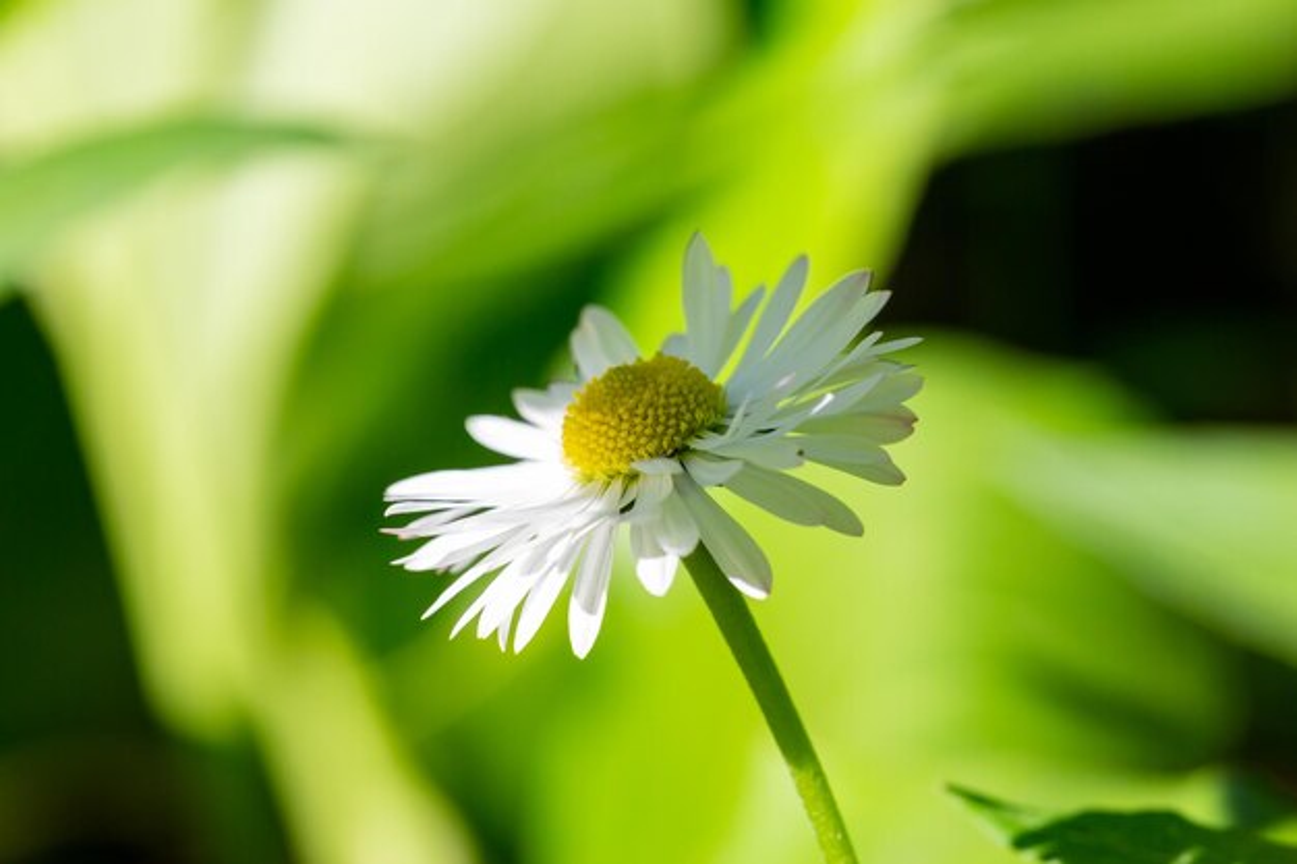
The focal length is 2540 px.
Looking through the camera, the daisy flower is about 108 millimetres away.
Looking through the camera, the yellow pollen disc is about 110 millimetres away.
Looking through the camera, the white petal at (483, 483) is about 113 millimetres away.
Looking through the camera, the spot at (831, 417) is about 104 millimetres away.
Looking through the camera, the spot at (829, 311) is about 109 millimetres away.
